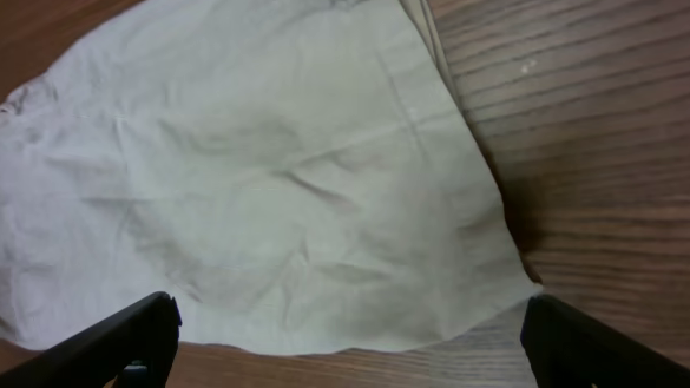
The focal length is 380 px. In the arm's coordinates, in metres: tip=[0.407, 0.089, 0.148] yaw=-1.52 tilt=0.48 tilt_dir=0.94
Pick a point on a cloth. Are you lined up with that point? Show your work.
Cloth: at (231, 163)
Spot straight below the gripper: (446, 201)
Gap right in the picture ≈ -0.166 m
Gap up in the picture ≈ 0.015 m
Picture right, in the arm's axes = (cos(yaw), sin(yaw)) = (cos(-1.52), sin(-1.52)) = (0.051, -0.999)
Picture up, in the arm's axes = (-sin(yaw), cos(yaw)) = (0.999, 0.051)
Move = gap right × picture right + gap up × picture up = -0.166 × (0.051, -0.999) + 0.015 × (0.999, 0.051) = (0.007, 0.167) m
Goal = tip + move = (0.407, 0.089) + (0.007, 0.167) = (0.414, 0.256) m
Length of the move = √(0.007² + 0.167²) = 0.167 m
Lined up (within 0.02 m)? 0.167 ≥ 0.02, so no
